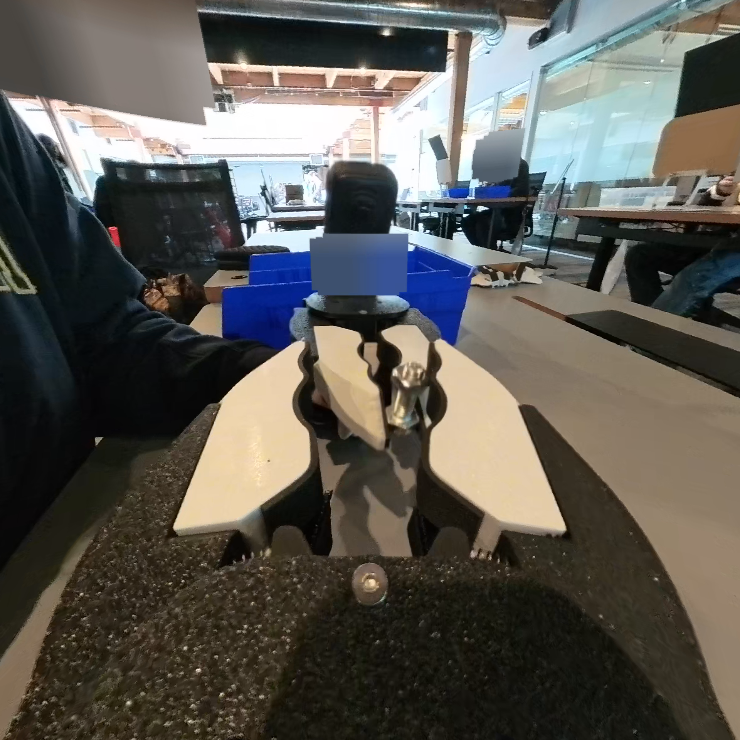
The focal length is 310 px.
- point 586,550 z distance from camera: 5.6 centimetres
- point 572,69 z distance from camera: 413.5 centimetres
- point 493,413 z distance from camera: 8.7 centimetres
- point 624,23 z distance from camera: 336.4 centimetres
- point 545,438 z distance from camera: 7.9 centimetres
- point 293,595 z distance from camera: 4.7 centimetres
